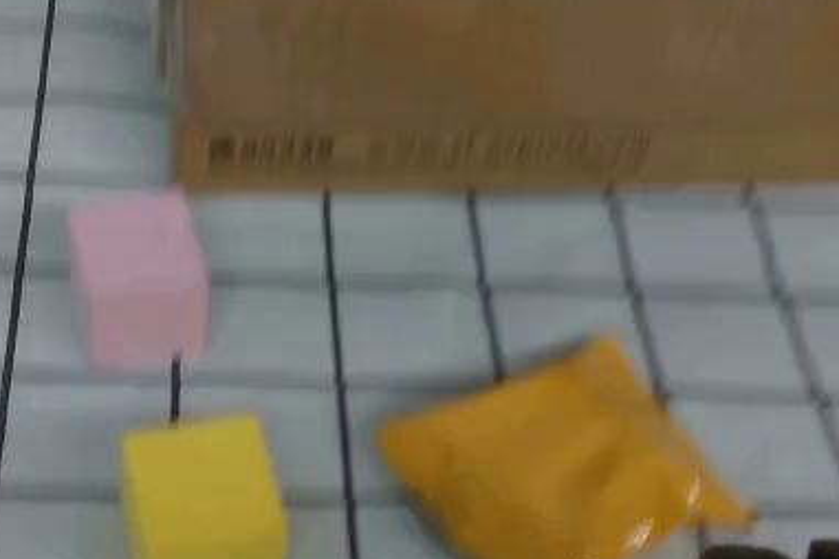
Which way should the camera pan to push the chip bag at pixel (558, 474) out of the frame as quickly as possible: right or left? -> left
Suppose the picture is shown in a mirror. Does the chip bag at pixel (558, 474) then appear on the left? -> yes
